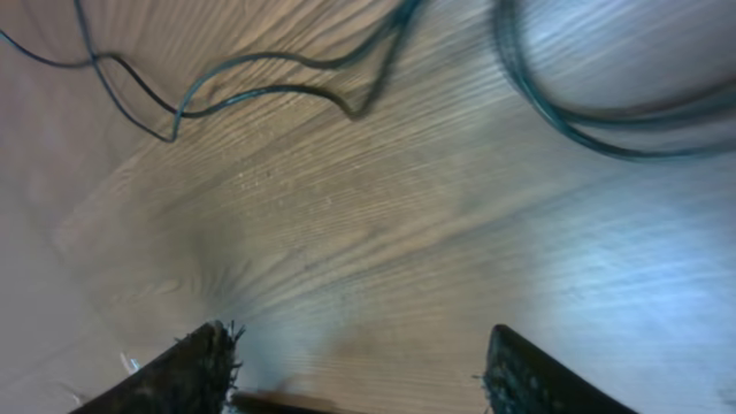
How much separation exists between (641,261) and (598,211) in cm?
3.3

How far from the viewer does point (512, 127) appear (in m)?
0.20

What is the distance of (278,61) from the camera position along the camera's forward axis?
259 millimetres

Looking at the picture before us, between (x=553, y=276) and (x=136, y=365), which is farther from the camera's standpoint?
(x=136, y=365)

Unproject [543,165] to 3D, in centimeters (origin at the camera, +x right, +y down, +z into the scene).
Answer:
(9.3, -2.1, 19.5)

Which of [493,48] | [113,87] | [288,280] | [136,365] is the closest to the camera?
[493,48]

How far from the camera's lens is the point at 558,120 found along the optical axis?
7.18 inches

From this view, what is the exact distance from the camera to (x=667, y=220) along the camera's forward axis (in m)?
0.17

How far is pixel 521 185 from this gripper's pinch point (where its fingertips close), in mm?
147

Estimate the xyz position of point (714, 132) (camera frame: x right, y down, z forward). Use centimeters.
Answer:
(14.5, -3.0, 15.3)

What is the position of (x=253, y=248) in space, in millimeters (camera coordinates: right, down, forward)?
(-112, 44, 374)

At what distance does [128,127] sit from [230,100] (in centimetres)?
18.5

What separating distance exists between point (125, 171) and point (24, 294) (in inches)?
20.38

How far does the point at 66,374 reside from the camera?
741 mm

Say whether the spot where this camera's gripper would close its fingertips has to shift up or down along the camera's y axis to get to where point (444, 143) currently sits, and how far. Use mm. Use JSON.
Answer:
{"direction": "up", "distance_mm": 71}

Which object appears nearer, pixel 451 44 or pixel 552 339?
pixel 451 44

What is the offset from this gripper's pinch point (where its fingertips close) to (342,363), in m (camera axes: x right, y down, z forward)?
(-0.023, 0.126, 0.281)

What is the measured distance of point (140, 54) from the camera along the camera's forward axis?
341 millimetres

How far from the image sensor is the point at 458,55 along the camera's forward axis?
7.66 inches

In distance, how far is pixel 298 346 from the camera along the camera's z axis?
1.335 ft

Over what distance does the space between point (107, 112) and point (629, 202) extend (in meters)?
0.49

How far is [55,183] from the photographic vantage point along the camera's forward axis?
613 mm

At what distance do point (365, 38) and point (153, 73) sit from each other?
233mm

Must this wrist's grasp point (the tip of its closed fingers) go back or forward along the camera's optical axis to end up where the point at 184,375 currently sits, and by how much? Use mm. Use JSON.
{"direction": "back", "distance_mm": 27}

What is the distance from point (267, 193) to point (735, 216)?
0.30 metres

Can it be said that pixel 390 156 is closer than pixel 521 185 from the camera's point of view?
No

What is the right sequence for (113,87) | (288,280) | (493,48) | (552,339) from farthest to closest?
(113,87) → (288,280) → (552,339) → (493,48)
